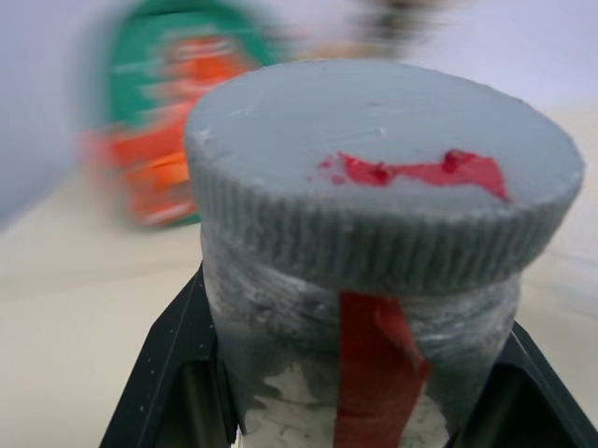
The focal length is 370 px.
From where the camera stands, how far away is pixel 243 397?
0.063 metres

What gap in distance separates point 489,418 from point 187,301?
0.188 feet

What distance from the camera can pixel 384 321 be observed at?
2.19 inches

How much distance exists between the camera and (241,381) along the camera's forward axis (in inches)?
2.41

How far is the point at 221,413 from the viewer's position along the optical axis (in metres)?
0.065

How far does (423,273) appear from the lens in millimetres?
53

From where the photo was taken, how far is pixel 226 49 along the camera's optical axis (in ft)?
1.402

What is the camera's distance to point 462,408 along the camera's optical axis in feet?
0.201

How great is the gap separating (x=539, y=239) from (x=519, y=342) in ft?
0.069

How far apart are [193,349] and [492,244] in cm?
4.8

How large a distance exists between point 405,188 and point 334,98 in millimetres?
21

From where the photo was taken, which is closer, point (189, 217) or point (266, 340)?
point (266, 340)

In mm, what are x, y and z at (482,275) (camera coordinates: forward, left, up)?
(54, -27, -8)

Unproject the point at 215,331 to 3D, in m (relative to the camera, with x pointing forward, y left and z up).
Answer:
(0.063, 0.014, -0.018)

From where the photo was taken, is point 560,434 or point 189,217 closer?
point 560,434

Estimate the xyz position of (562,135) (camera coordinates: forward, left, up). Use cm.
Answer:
(6.2, -4.5, 1.5)

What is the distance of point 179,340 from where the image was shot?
62 mm

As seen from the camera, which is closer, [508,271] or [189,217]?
[508,271]

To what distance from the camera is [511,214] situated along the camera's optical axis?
0.163ft

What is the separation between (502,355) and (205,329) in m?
0.051

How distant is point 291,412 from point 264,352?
0.46 inches
